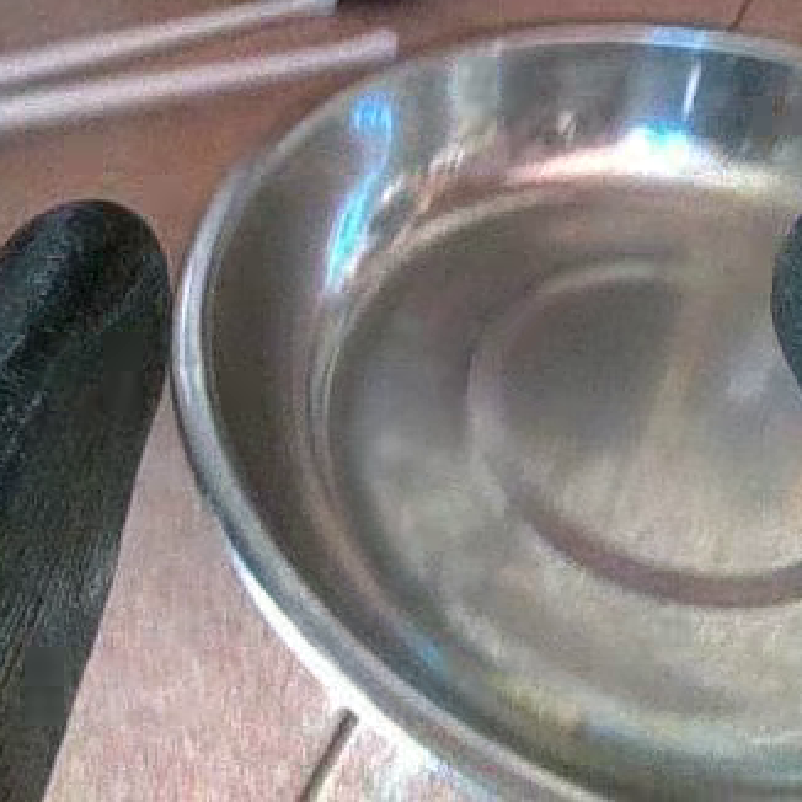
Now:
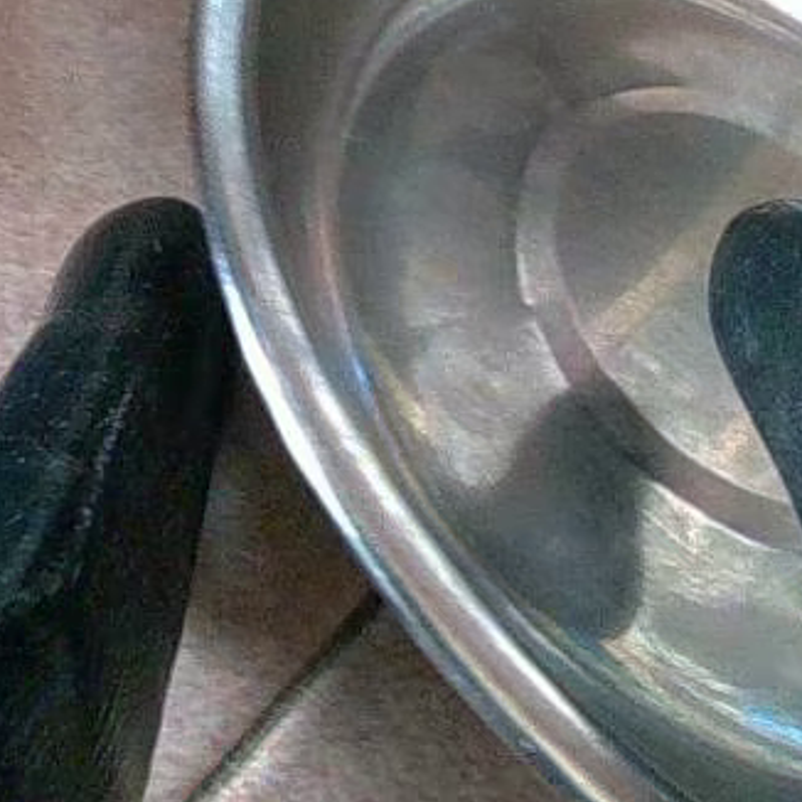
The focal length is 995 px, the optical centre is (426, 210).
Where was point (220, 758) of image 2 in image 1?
out of view
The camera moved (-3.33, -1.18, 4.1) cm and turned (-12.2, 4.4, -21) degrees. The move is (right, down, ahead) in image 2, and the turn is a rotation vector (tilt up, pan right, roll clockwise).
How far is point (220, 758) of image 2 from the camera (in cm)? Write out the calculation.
Same point in image 1: out of view, so can't triangulate
Estimated depth ≈ 9.0 cm
